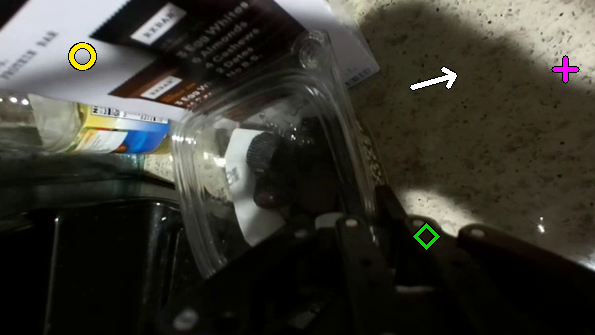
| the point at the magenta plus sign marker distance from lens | 24.5 cm. |
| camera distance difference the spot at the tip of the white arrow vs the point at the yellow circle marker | 14.2 cm. |
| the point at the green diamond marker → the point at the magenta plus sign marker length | 21.1 cm. |
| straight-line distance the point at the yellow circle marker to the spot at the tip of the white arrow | 24.8 cm. |
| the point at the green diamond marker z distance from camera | 11.8 cm. |
